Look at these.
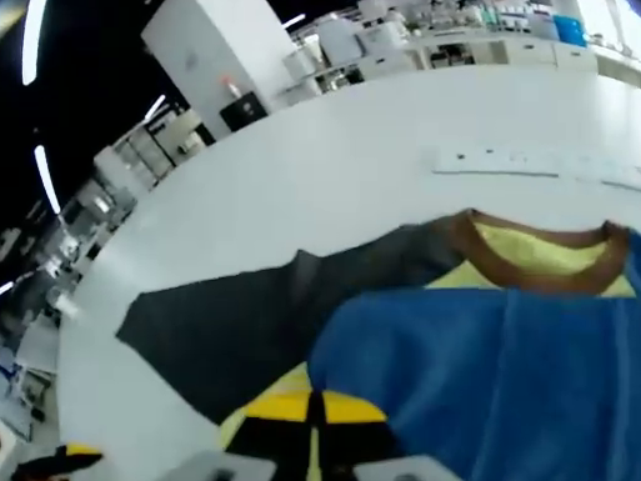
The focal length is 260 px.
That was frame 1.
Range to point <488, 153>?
22.4 centimeters
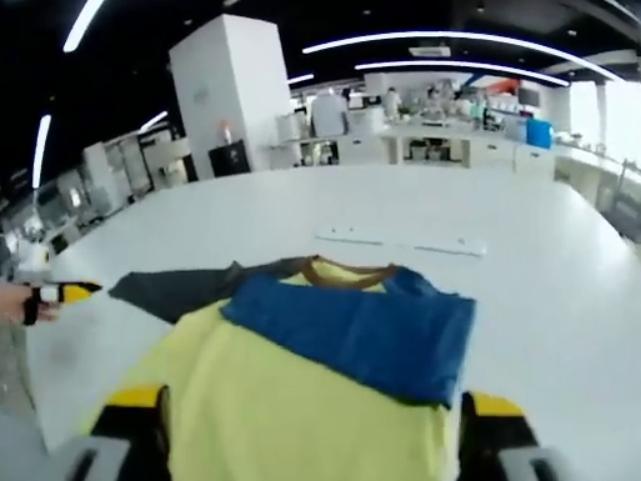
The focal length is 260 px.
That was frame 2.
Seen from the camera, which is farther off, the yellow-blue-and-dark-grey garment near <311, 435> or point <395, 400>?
point <395, 400>
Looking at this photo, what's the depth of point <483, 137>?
180.7 centimeters
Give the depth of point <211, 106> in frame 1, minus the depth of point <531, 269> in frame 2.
220.0 centimeters
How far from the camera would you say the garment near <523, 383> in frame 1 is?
7.3 centimeters
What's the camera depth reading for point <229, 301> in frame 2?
34.2 centimeters
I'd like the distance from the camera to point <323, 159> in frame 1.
36.9 centimeters
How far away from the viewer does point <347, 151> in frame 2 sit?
237.1 centimeters
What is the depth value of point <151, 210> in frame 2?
105.9 centimeters
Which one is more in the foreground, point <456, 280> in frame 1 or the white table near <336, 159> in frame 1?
point <456, 280> in frame 1
